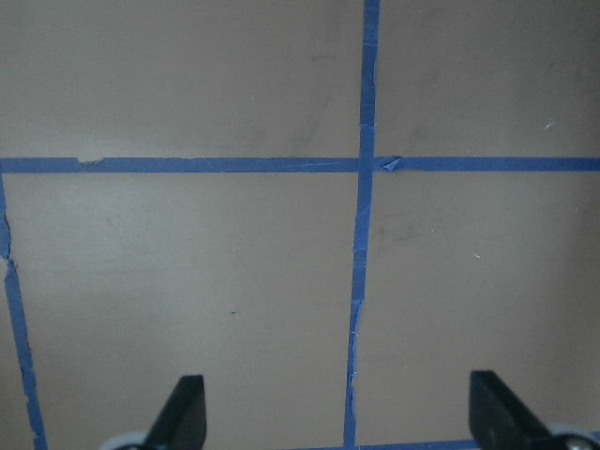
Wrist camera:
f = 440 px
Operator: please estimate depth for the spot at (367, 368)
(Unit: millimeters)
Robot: 339 mm.
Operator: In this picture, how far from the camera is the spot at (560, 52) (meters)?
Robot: 0.285 m, roughly.
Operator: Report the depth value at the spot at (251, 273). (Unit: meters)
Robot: Close to 0.309 m.
